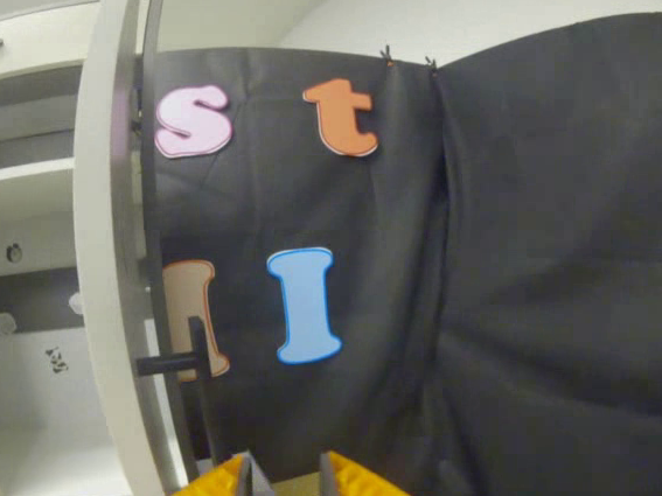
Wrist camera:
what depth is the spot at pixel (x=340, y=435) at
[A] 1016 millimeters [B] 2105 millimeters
A
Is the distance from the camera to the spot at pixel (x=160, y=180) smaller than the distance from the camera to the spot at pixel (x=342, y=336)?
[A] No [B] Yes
B
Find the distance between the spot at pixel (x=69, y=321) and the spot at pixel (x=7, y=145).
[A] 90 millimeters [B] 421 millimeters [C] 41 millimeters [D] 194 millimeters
B
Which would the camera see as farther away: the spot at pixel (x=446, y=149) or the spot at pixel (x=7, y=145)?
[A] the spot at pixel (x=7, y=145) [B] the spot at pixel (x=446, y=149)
B
